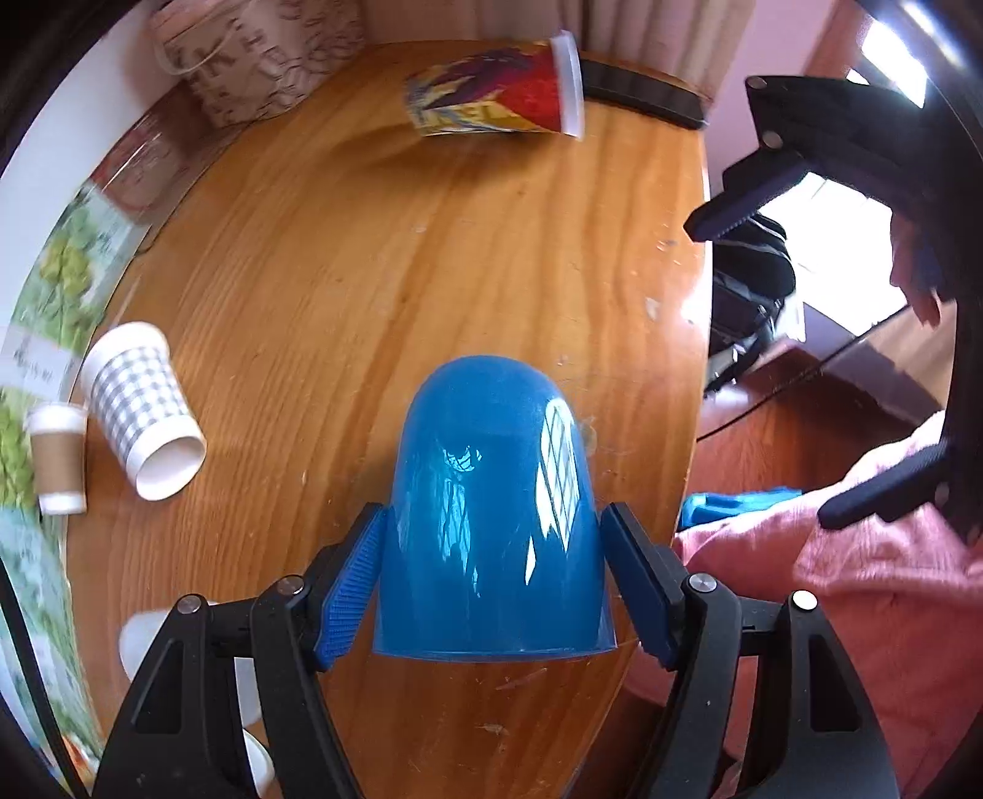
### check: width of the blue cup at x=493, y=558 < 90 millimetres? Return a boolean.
true

